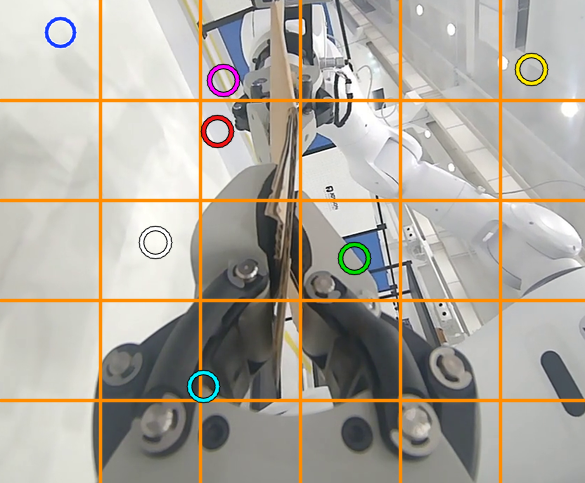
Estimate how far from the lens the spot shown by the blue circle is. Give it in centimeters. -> About 27.4 cm from the camera.
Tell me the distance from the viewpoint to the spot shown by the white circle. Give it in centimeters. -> It's roughly 38.3 cm from the lens.
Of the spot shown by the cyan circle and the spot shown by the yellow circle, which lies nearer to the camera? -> It's the spot shown by the cyan circle.
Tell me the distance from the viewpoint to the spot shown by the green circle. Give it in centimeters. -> That's 10.2 cm.
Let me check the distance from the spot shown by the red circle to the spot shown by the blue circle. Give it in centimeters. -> I'd say 236.4 cm.
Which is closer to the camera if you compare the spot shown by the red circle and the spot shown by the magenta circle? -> The spot shown by the red circle is nearer the lens.
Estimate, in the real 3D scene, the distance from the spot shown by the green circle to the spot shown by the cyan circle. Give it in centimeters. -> The distance is about 5.3 cm.
